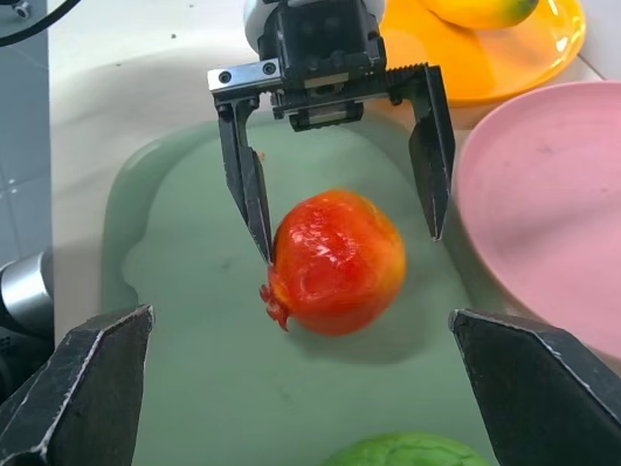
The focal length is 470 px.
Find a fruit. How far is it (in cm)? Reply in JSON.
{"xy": [337, 273], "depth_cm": 19.5}
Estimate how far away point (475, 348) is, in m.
0.09
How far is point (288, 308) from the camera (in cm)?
21.1
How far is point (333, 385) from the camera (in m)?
0.22
